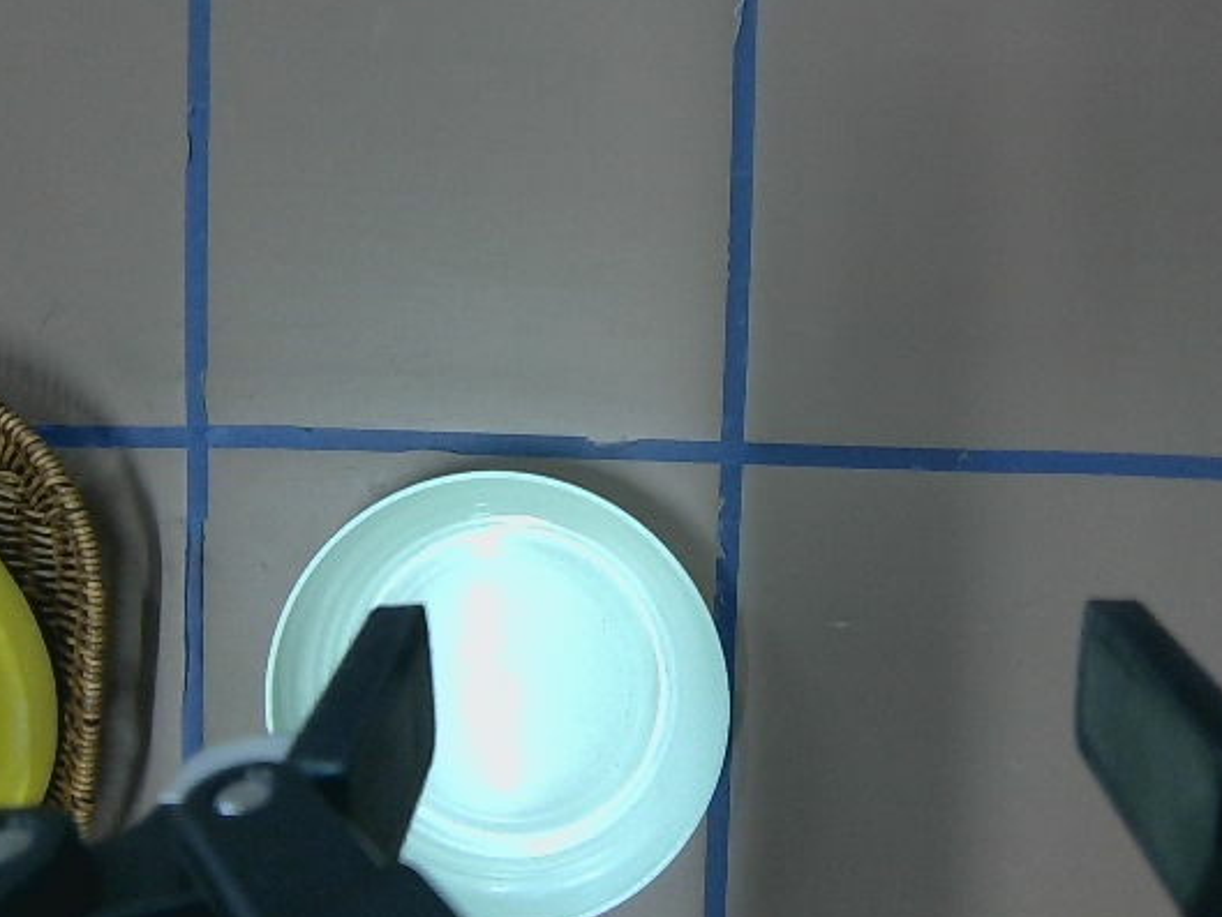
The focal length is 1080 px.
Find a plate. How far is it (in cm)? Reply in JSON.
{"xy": [576, 654], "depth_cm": 47.2}
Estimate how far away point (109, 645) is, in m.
0.49
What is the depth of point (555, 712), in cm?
47.4
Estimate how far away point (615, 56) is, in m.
0.47
